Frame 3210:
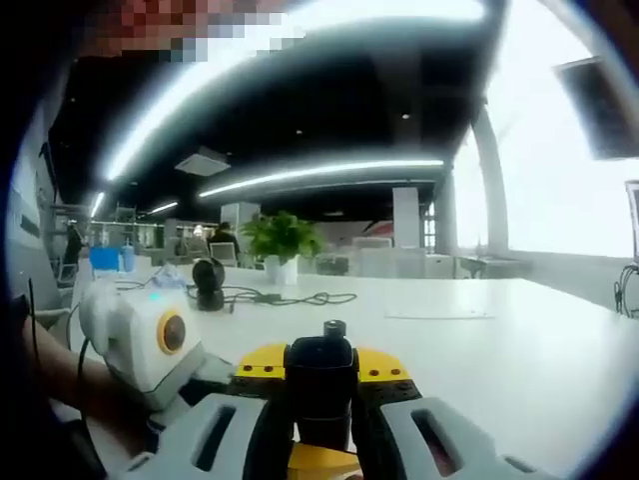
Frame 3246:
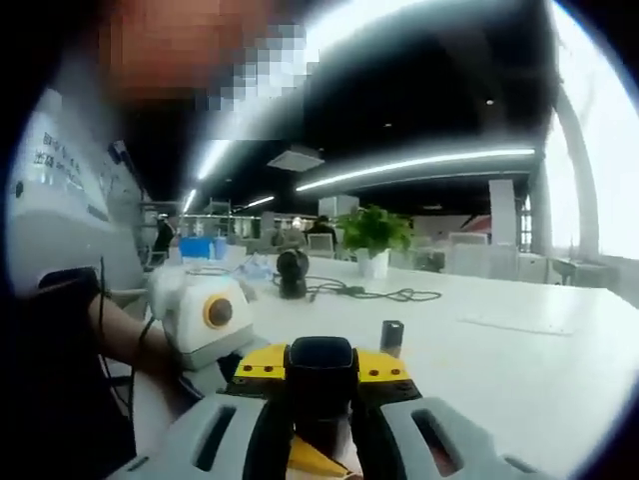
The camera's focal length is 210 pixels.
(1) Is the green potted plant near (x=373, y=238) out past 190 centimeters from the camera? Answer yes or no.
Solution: no
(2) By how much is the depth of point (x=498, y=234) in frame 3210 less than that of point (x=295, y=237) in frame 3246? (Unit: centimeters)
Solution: 323.0
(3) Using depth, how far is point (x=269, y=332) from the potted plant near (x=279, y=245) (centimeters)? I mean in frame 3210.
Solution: 51.4
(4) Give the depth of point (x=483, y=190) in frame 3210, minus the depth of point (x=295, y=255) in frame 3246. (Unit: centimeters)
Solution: 160.7
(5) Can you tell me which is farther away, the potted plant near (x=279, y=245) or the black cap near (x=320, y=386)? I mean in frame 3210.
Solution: potted plant
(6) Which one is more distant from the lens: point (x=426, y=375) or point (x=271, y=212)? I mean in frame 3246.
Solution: point (x=271, y=212)
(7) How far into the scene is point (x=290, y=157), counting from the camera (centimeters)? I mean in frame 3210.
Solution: 382.5
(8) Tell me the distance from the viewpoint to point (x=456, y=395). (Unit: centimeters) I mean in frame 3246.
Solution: 17.0
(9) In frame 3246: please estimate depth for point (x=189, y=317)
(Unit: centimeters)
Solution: 13.1
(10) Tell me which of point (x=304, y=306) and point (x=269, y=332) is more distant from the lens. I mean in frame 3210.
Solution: point (x=304, y=306)
